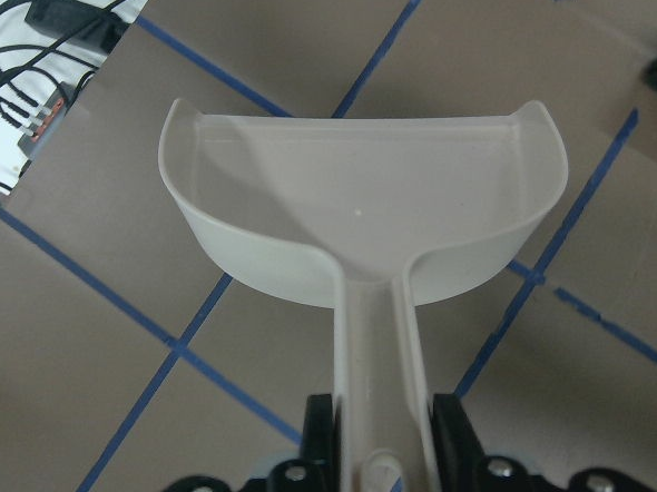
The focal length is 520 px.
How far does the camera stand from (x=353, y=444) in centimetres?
14.5

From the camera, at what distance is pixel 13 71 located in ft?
1.844

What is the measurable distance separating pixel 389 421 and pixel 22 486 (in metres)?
0.487

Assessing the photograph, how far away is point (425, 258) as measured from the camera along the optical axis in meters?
0.188

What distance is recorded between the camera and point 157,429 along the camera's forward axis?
1.590 ft

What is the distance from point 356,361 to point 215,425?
36.0 cm

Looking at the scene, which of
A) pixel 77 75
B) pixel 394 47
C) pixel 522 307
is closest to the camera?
pixel 522 307

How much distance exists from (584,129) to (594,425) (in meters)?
0.269

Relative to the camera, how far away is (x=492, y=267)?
215 mm

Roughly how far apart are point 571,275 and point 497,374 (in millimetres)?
113

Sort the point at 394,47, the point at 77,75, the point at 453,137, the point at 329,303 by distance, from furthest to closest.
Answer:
1. the point at 77,75
2. the point at 394,47
3. the point at 453,137
4. the point at 329,303

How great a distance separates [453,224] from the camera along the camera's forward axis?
266mm

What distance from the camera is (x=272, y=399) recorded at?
0.478 metres

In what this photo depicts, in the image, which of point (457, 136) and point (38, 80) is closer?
point (457, 136)

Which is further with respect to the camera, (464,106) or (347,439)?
(464,106)

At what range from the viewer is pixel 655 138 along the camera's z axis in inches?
18.53

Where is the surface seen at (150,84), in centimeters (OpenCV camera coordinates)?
(-17.9, -16.4, 52.6)

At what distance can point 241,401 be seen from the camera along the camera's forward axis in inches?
18.92

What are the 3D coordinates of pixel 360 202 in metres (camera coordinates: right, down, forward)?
(0.017, -0.023, 0.272)

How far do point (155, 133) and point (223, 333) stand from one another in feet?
0.691

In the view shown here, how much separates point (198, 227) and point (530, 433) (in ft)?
1.240

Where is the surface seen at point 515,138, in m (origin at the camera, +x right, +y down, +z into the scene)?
(0.105, -0.061, 0.289)

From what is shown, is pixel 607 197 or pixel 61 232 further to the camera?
pixel 61 232
